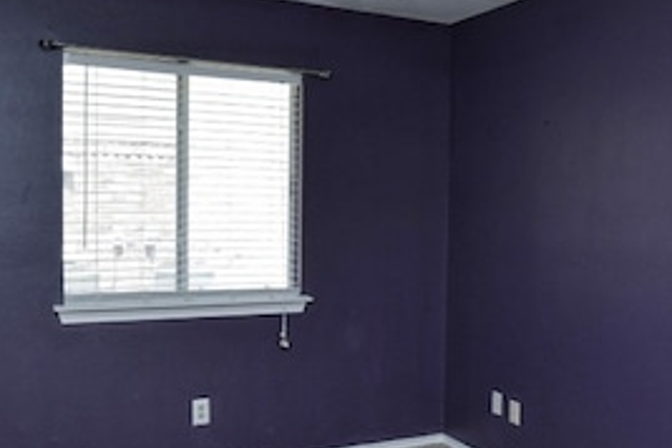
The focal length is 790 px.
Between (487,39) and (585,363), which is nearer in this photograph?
(585,363)

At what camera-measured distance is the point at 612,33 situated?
328 centimetres

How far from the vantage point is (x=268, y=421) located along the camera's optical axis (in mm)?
3881

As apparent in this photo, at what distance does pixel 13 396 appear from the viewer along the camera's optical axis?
3366 millimetres

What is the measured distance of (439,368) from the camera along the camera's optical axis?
4.32 meters

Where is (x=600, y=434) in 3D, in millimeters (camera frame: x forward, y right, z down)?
(3295, 1103, 877)

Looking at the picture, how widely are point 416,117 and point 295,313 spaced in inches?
48.5

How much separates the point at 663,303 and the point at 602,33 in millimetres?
1144

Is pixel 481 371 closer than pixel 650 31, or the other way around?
pixel 650 31

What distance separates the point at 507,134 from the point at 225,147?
1.37 metres

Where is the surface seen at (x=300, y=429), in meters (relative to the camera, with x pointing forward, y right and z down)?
(3.96, -0.17, 1.03)

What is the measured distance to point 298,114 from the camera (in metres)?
3.92

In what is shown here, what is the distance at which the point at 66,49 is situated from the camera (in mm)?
3372

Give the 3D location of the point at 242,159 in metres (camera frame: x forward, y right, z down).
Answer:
(3.79, -0.44, -0.30)

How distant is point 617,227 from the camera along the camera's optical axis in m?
3.24

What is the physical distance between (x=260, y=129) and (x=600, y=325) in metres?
1.79

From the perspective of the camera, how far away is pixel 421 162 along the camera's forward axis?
4.26m

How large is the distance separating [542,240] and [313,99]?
1305 millimetres

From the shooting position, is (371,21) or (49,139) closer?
(49,139)

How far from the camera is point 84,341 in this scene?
11.5ft

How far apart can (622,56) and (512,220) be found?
3.14 ft
